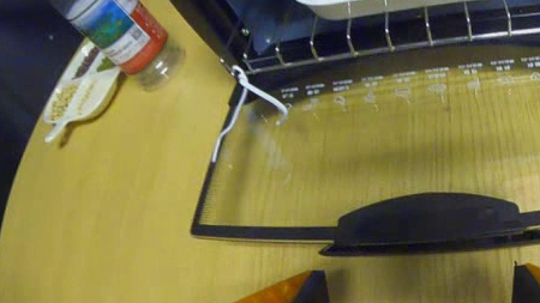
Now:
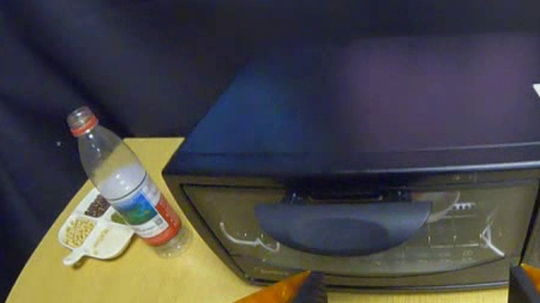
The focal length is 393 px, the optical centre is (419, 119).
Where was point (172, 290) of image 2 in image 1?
[161, 125]
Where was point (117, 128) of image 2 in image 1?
out of view
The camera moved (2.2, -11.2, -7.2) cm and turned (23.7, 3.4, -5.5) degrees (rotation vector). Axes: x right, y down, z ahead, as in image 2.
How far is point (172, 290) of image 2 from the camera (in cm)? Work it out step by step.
Match in image 1: (161, 125)
Lens distortion: too large to triangulate
Depth: about 32.0 cm
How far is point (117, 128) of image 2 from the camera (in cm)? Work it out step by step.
Match in image 1: out of view, so can't triangulate
Depth: about 68.5 cm
